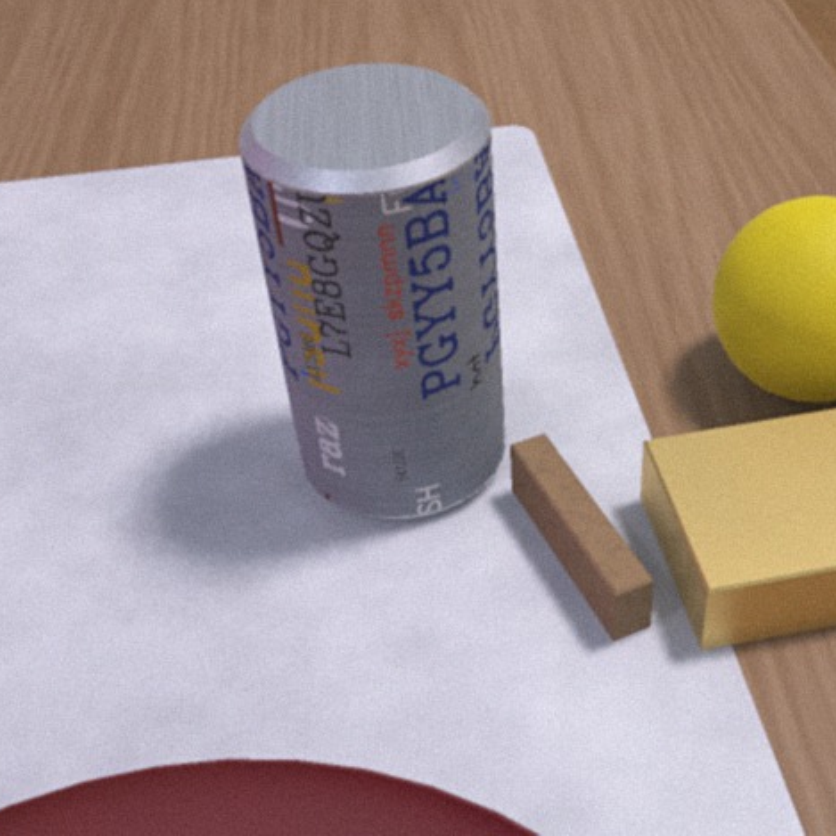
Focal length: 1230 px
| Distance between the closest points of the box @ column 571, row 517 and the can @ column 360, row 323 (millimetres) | 6 millimetres |
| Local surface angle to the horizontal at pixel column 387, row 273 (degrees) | 90° |
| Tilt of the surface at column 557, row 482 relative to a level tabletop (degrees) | 0° |
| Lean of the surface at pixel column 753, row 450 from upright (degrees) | 90° |
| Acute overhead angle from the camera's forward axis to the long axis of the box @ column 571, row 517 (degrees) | 18° |
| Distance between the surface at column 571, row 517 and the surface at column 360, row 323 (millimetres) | 81 millimetres |
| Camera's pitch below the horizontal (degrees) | 41° |
